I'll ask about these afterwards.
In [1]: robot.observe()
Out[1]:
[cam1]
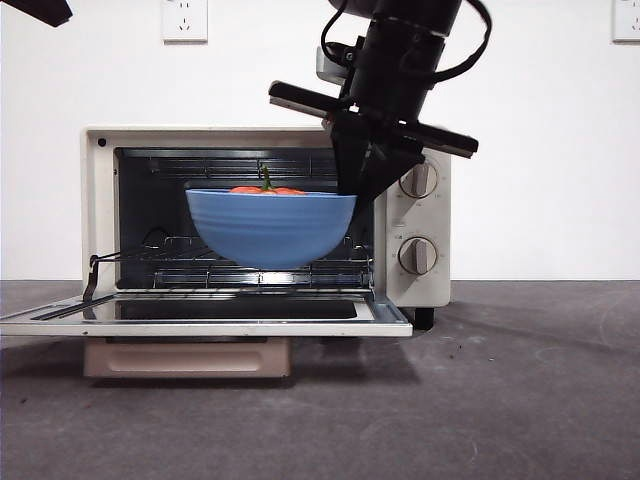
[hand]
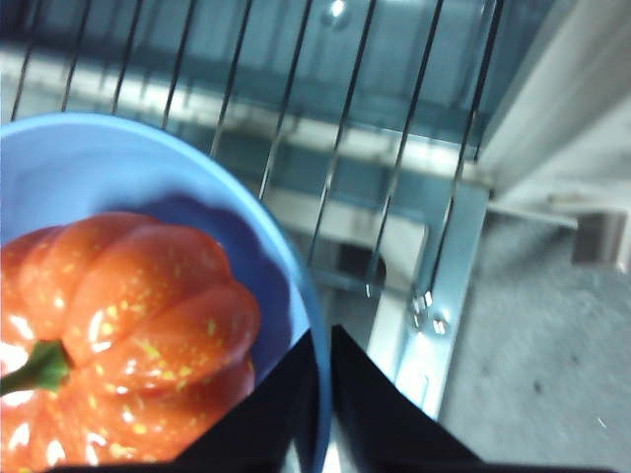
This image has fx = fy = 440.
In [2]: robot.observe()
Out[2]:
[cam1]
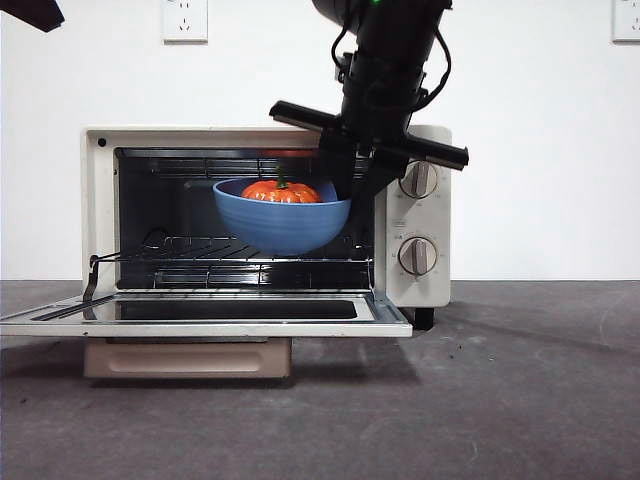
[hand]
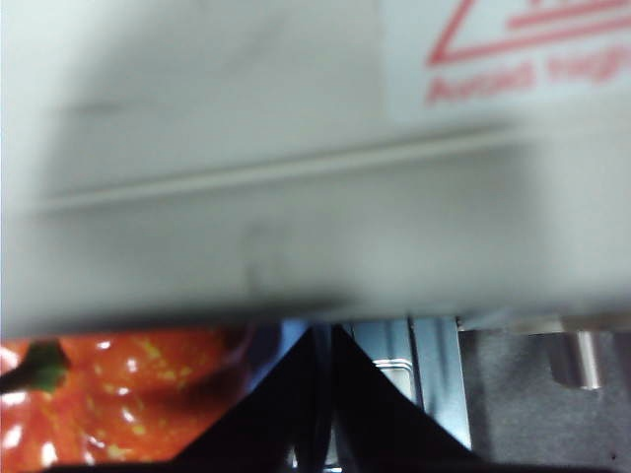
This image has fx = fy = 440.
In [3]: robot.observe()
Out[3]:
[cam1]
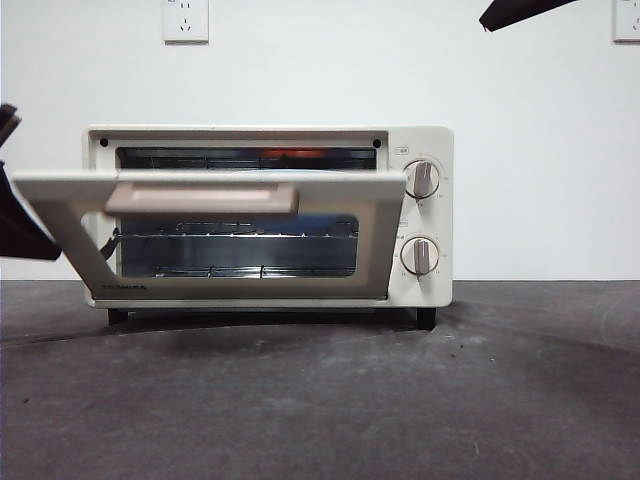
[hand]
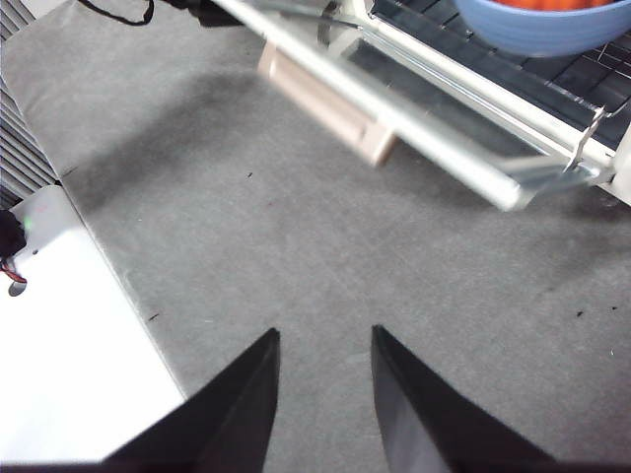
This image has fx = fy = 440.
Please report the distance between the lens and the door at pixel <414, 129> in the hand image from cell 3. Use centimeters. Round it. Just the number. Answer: 25
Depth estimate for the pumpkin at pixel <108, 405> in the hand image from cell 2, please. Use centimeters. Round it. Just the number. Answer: 10
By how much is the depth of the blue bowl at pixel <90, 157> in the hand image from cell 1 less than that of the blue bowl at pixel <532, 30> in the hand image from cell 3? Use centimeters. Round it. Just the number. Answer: 13
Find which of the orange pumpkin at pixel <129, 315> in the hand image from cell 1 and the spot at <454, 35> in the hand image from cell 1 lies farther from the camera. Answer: spot at <454, 35> in the hand image from cell 1
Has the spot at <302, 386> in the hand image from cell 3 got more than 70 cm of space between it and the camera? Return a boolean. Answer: false
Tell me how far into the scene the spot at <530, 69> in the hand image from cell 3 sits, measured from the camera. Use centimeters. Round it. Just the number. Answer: 34
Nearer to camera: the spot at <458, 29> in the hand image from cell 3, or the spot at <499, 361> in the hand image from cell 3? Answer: spot at <499, 361> in the hand image from cell 3
